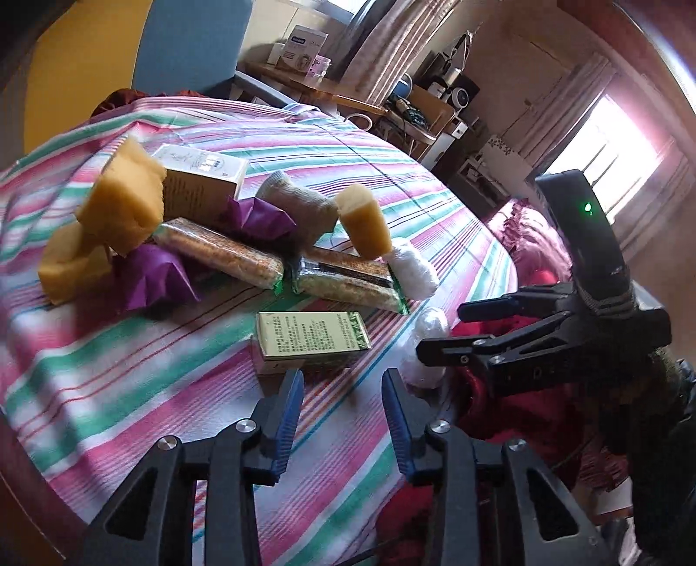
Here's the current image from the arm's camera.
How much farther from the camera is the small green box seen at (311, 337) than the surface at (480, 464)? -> About 97 millimetres.
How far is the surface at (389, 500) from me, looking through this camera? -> About 144 millimetres.
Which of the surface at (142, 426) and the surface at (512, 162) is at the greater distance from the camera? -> The surface at (512, 162).
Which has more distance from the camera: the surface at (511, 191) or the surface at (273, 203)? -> The surface at (511, 191).
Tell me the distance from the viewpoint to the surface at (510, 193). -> About 2162 millimetres.
